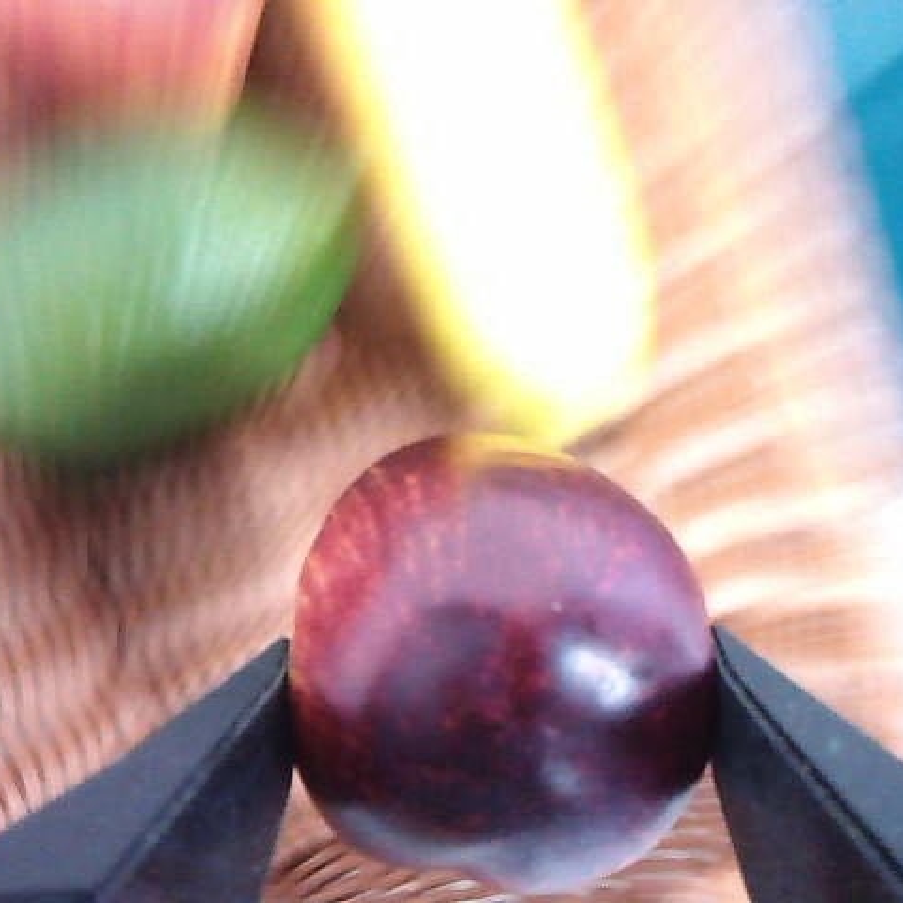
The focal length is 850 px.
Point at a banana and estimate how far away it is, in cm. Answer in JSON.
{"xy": [480, 205], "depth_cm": 17.1}
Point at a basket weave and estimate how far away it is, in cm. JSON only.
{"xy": [57, 602], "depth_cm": 18.5}
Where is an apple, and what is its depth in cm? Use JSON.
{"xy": [78, 57], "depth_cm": 14.9}
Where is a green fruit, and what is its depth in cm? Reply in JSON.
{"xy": [125, 292], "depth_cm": 14.9}
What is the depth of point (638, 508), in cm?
11.6
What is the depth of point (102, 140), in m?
0.144
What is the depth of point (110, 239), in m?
0.145
